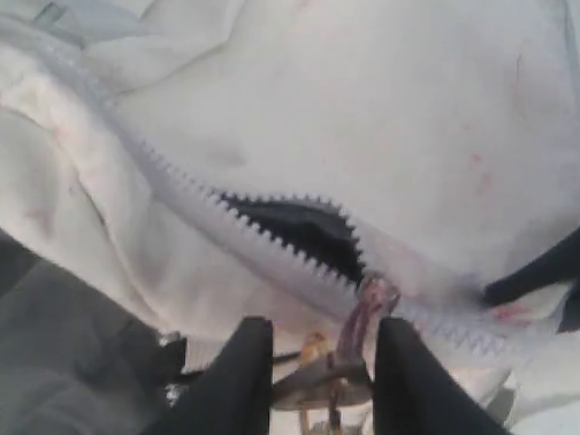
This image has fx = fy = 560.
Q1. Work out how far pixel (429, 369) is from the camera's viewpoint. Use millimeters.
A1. 94 mm

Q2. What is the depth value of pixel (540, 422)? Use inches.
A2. 14.3 in

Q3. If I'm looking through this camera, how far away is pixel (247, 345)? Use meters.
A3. 0.101 m

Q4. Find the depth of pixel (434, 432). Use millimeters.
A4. 76 mm

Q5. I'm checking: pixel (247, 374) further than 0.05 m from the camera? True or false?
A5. true

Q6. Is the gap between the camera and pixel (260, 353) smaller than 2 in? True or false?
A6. false

